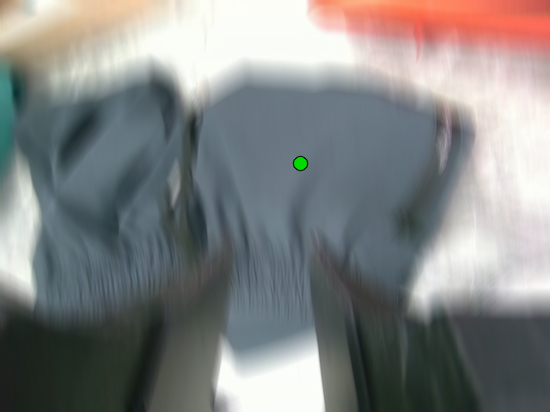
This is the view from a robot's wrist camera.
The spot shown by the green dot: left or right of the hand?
right
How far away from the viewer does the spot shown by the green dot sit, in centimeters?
22.4
